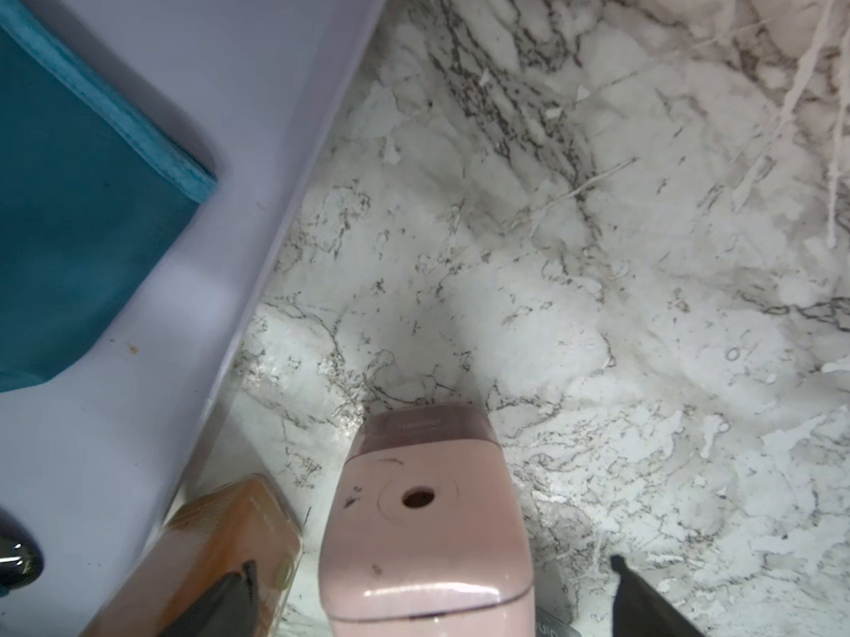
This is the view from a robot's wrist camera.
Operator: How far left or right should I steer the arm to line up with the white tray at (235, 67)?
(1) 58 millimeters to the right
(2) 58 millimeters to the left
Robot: (2)
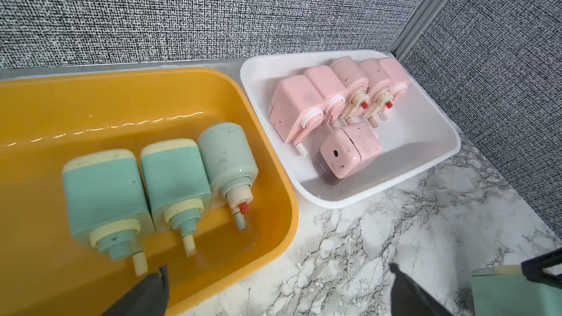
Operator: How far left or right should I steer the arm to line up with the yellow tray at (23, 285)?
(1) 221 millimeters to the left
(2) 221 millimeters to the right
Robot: (1)
